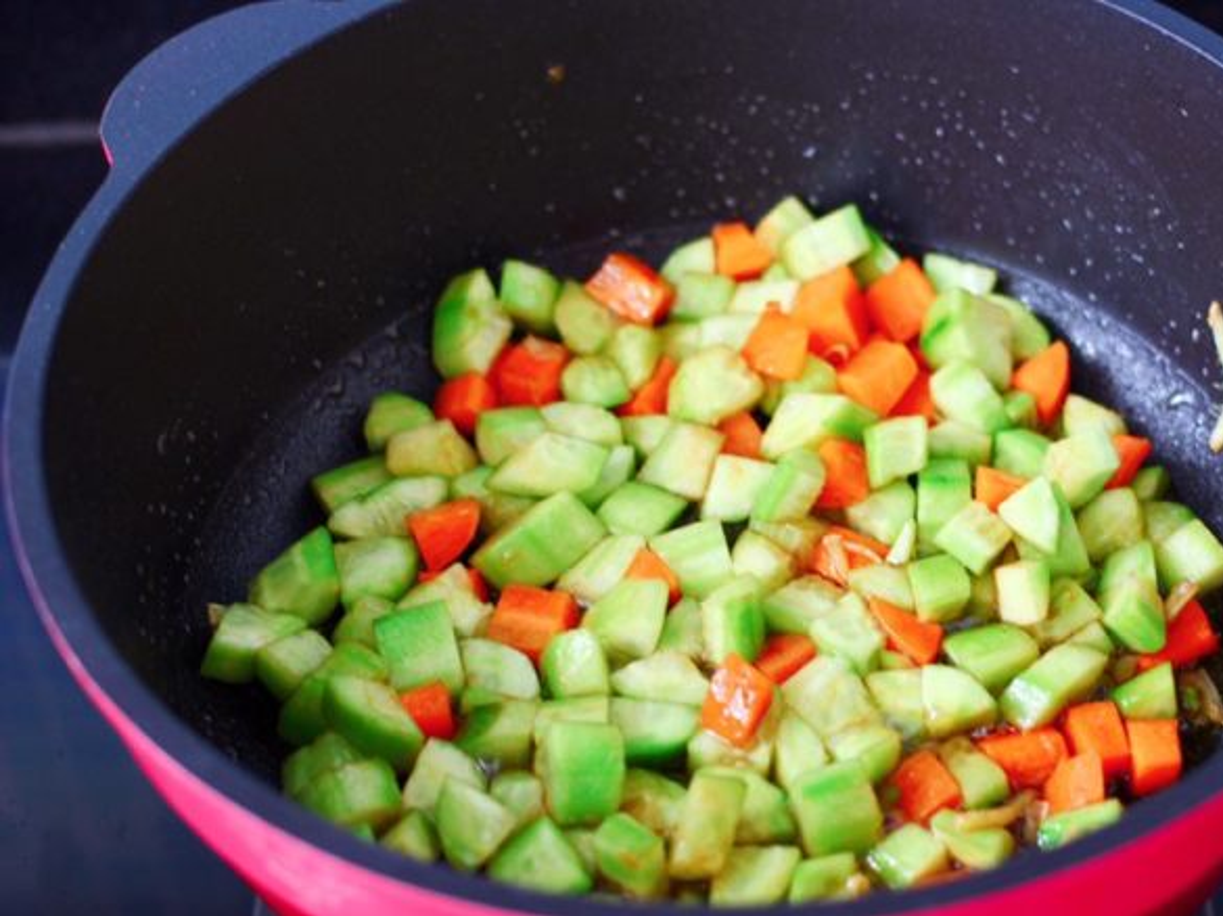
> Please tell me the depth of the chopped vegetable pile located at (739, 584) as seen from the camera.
Around 21.3 inches.
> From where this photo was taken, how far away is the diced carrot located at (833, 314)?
Around 23.0 inches.
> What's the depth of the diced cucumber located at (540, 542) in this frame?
Around 21.6 inches.
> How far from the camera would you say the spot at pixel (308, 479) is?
Around 22.5 inches.
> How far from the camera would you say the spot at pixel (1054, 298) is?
Around 23.5 inches.
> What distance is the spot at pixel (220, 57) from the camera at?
Around 20.7 inches.
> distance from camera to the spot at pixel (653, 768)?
Around 20.5 inches.
